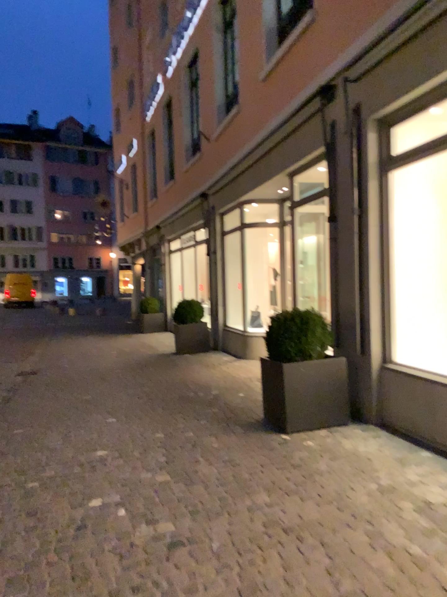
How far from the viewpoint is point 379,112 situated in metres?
3.98

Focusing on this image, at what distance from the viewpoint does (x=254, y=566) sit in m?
2.22

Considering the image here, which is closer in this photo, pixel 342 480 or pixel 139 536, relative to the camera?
pixel 139 536

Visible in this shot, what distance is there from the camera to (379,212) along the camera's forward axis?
418cm

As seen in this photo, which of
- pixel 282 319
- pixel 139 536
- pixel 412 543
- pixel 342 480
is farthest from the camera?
pixel 282 319

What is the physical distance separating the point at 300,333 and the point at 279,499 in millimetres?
1685

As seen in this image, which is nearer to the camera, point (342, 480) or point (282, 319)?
point (342, 480)

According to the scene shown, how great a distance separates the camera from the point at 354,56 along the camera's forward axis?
4078mm

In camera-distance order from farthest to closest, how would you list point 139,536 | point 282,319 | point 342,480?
point 282,319
point 342,480
point 139,536

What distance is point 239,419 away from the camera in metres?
4.58

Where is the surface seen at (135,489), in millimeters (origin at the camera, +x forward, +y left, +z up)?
(3145, 564, -1273)

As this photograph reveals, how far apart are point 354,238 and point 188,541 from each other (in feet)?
9.76

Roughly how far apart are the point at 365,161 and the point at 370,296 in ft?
3.86

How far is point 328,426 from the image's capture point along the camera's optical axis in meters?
4.22

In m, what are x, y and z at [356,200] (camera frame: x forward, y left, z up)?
(4.42, -1.21, 0.83)

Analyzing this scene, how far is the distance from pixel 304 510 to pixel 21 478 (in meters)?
2.05

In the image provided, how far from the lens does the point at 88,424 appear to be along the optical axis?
4691mm

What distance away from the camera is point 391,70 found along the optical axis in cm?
385

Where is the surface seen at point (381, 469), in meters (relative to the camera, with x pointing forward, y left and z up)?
(3.22, -1.05, -1.16)

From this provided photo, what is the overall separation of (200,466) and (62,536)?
1104mm

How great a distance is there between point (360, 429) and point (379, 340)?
0.76m

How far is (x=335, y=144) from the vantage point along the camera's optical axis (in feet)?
15.4
